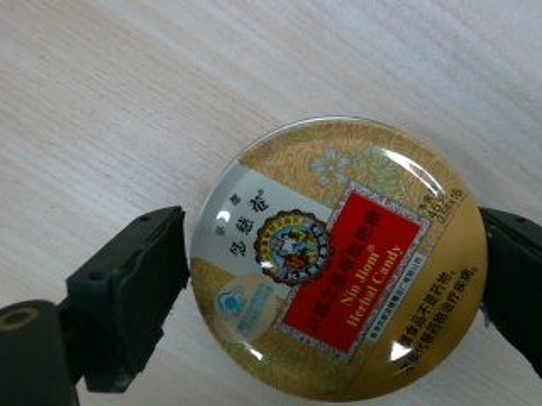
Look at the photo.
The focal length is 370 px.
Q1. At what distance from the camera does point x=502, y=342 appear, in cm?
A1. 10.8 cm

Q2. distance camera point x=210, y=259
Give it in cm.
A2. 7.5 cm

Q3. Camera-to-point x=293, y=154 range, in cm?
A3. 6.9 cm

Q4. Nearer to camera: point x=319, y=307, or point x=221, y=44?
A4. point x=319, y=307

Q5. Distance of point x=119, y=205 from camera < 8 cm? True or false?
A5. false

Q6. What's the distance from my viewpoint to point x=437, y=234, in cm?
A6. 7.0 cm

